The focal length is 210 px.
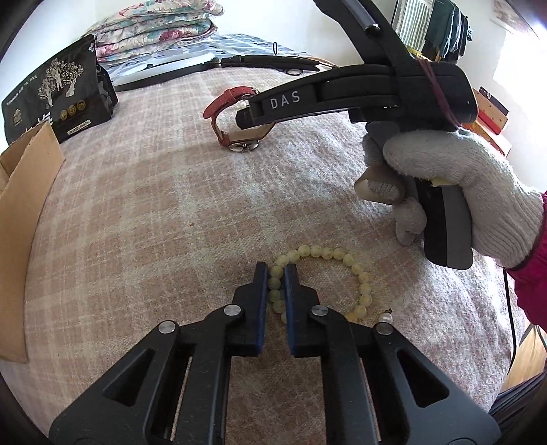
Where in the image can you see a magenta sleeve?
(533, 274)

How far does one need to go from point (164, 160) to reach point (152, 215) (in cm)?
6.1

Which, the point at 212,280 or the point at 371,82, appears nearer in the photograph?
the point at 371,82

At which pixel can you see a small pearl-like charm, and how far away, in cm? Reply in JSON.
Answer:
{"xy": [385, 316], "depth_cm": 10.5}

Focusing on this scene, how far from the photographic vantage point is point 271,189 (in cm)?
15.6

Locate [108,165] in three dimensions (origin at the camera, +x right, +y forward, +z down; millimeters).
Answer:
(-167, 158, -50)

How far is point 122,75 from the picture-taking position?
1.071ft

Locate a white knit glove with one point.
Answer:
(489, 191)

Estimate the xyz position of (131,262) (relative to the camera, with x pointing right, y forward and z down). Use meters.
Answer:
(-0.091, 0.109, 0.030)

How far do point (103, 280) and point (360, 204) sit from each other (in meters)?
0.196

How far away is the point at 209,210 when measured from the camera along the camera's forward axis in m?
0.139

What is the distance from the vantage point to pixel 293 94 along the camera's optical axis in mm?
91

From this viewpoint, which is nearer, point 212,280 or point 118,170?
point 212,280

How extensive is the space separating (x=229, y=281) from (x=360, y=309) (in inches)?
3.09

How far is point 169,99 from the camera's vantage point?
0.247 meters

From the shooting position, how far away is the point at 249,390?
78 mm

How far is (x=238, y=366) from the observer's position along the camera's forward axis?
86 mm

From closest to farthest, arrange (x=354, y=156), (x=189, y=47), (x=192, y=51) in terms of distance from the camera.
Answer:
(x=354, y=156), (x=192, y=51), (x=189, y=47)

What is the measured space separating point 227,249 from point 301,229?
0.049 metres

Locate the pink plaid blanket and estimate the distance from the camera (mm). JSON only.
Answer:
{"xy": [136, 205], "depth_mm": 135}

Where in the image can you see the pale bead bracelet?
(337, 255)

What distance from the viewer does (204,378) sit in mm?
44
